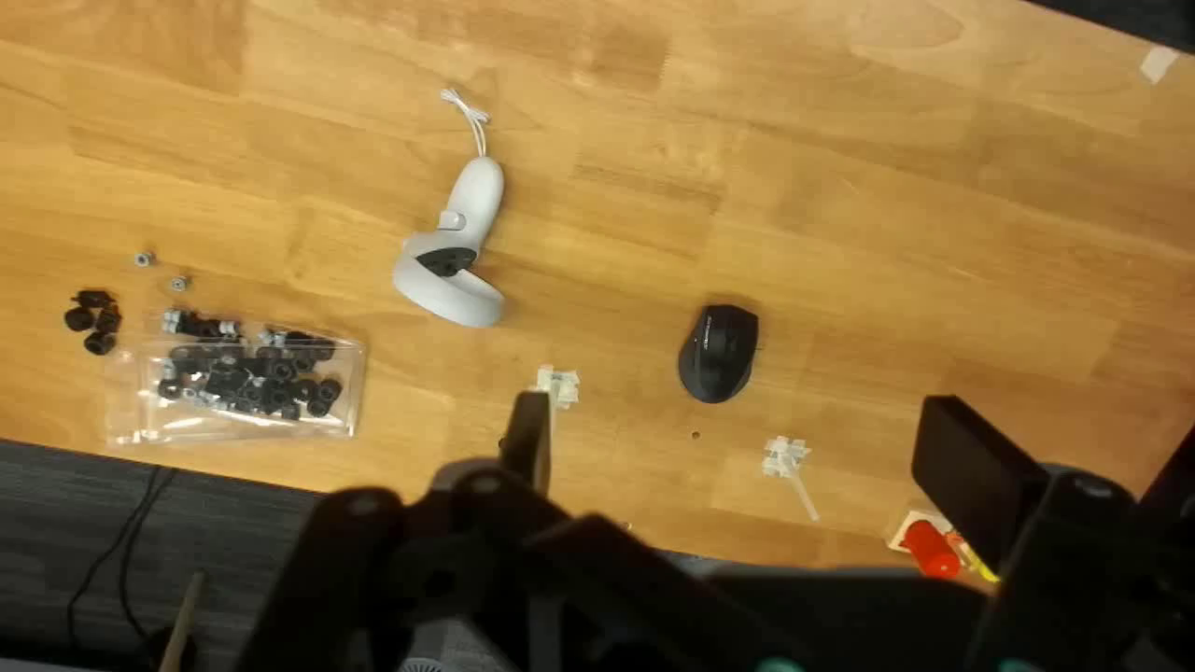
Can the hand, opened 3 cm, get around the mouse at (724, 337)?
no
